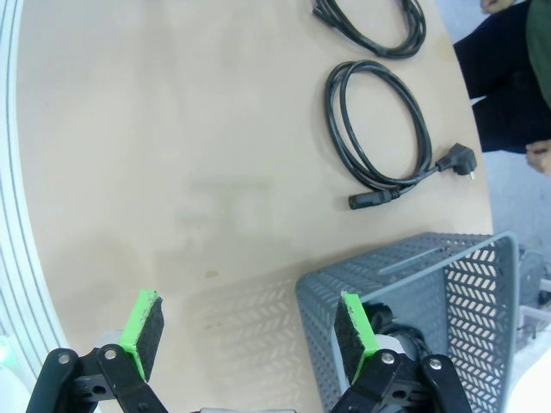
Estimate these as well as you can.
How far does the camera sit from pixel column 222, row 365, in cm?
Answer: 32.0
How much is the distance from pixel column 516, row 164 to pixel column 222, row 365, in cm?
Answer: 202.9
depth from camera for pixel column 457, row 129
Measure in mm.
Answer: 377
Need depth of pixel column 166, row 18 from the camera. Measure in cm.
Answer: 29.0
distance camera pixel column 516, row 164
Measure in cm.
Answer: 153.2
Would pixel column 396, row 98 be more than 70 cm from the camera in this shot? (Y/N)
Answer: N.
